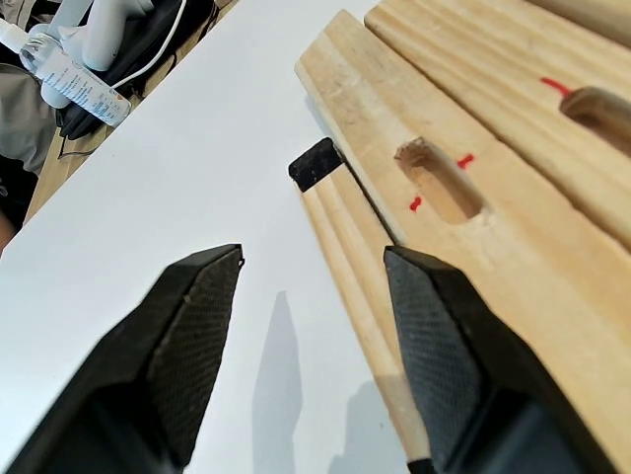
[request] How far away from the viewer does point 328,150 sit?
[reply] 14.2 cm
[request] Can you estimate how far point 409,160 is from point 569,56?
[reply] 5.1 cm
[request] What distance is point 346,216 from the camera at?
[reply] 12.2 cm
